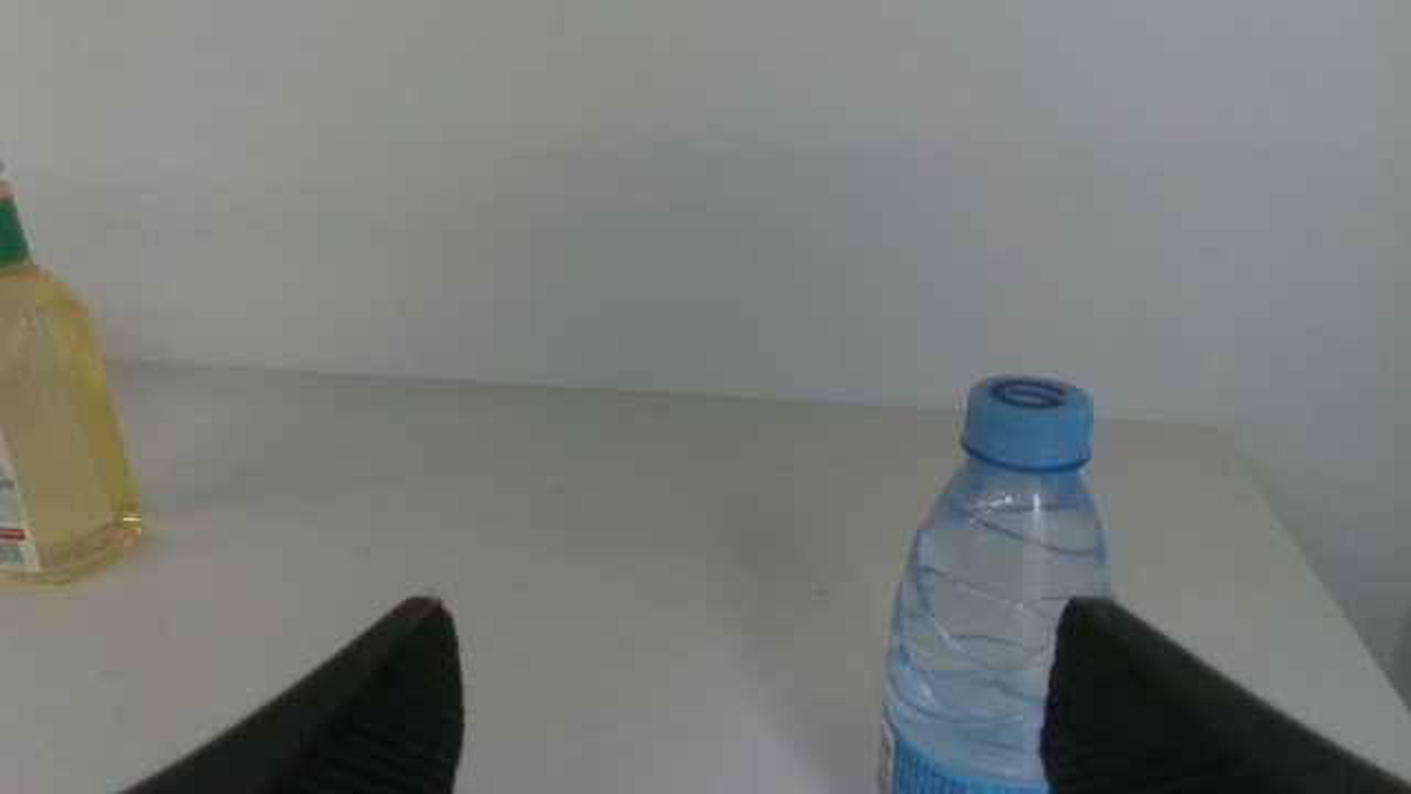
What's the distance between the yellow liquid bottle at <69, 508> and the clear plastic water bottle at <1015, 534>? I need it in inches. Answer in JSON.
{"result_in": 16.8}
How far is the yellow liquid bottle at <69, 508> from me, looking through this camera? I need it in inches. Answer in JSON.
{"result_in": 18.2}
